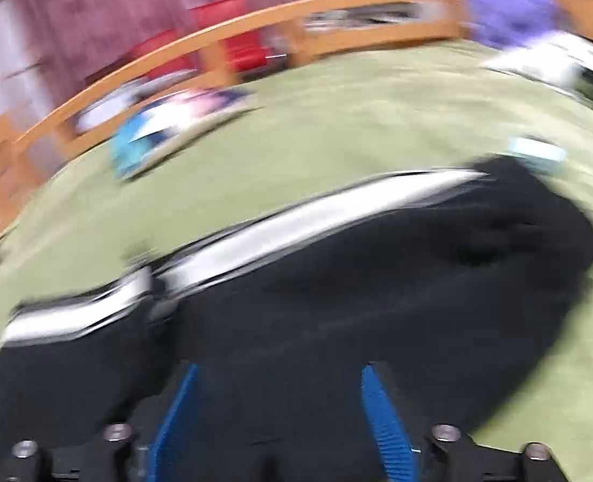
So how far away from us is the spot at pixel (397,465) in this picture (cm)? 6.6 cm
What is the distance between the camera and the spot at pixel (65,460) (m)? 0.053 m
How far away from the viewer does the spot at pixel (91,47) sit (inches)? 65.6 in
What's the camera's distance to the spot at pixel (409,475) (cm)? 5.9 cm
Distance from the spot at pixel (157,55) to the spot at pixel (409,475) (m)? 0.916 m
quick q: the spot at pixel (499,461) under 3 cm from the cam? nope
